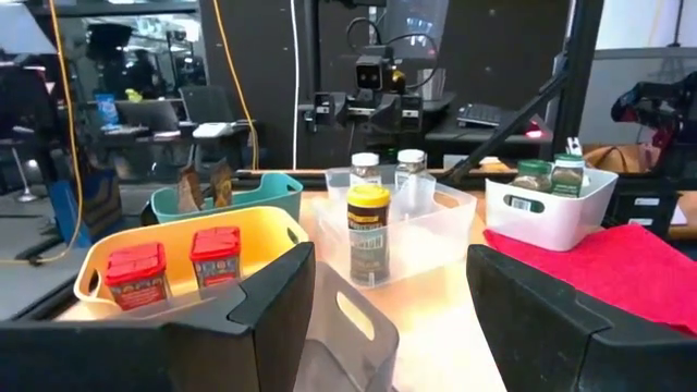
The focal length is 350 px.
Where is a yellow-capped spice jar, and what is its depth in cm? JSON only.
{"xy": [368, 195], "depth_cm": 39.2}
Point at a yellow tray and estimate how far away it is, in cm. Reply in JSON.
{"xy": [272, 232], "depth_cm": 45.6}
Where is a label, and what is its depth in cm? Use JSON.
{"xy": [649, 201], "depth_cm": 71.6}
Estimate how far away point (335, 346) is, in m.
0.32
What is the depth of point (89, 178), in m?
2.65
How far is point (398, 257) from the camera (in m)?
0.41
